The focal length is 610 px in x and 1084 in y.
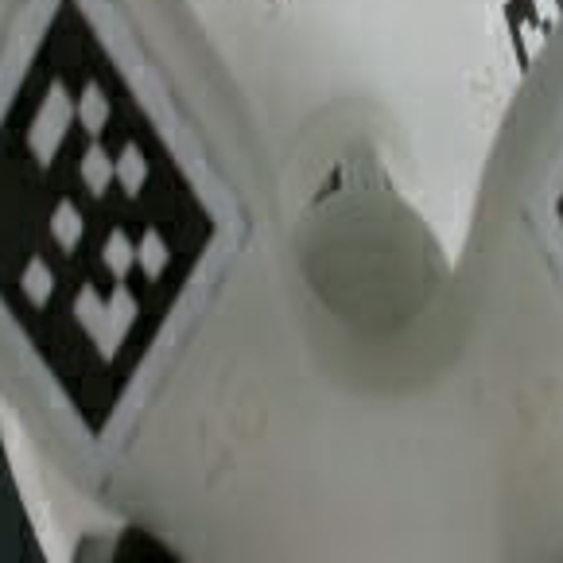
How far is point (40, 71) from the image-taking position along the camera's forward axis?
5.2cm

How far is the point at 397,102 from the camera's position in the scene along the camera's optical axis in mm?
140

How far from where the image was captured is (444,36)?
0.448 feet

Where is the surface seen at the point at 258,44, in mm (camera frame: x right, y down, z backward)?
(-5, -31, -140)

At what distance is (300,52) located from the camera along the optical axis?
5.51 inches

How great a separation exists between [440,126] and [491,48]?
0.049 feet

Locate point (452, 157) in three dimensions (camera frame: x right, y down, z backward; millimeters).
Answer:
(40, -17, -142)

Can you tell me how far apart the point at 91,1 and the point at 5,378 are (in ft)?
0.071

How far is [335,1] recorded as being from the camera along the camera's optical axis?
13.7 cm

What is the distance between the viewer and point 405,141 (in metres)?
0.141

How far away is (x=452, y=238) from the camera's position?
0.145 m

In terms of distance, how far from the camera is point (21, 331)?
0.057 metres

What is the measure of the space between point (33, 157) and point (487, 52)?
0.109 meters

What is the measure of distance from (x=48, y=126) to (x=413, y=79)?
3.98 inches

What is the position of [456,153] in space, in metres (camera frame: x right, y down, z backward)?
(0.041, -0.017, -0.141)

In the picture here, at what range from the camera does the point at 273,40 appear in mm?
140
